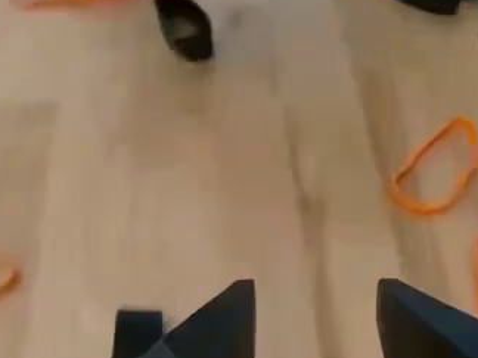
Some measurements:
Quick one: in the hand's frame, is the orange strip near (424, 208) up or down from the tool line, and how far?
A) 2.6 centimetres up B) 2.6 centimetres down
B
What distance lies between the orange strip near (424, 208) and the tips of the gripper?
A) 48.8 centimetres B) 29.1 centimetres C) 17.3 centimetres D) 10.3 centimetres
C
